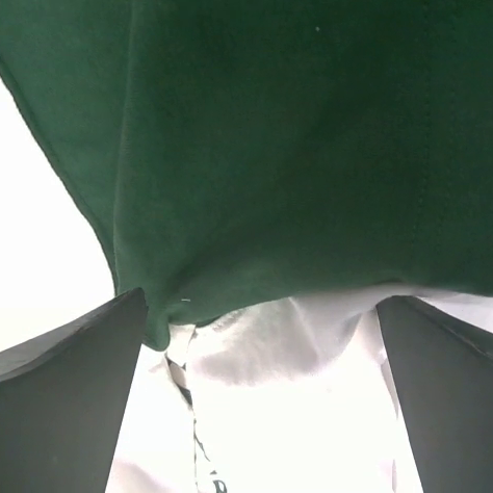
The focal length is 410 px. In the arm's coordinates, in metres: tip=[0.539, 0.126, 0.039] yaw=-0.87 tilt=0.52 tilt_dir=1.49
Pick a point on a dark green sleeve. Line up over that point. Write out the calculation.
Dark green sleeve: pixel (326, 139)
Spot straight below the gripper: (262, 293)
Gap right in the image ≈ 0.019 m
Gap up in the image ≈ 0.058 m
Image right, in the arm's axes = (cos(yaw), sin(yaw)) = (cos(-0.87), sin(-0.87)) = (0.645, -0.764)
Image up, in the arm's axes = (-sin(yaw), cos(yaw)) = (0.764, 0.645)
Move = gap right · image right + gap up · image up = 0.019 · (0.645, -0.764) + 0.058 · (0.764, 0.645) = (0.057, 0.023) m
New position = tip + move = (0.539, 0.126) + (0.057, 0.023) = (0.596, 0.149) m
Length of the move = √(0.057² + 0.023²) = 0.061 m
Lined up to begin with (within 0.02 m)? 0.061 ≥ 0.02, so no
